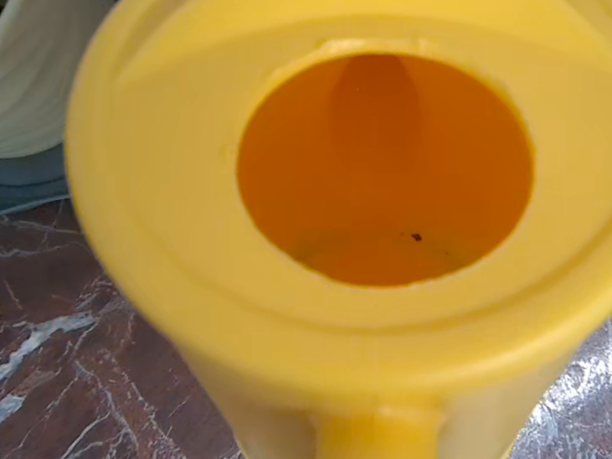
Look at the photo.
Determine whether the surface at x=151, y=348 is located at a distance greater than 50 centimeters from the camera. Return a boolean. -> false
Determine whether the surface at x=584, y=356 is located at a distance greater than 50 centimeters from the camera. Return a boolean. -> false
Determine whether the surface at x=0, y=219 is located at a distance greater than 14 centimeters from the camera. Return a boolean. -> true
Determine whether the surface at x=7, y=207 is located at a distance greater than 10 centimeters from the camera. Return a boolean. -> true
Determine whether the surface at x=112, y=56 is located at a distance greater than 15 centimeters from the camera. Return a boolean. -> false
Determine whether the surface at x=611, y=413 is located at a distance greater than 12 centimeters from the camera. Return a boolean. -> true
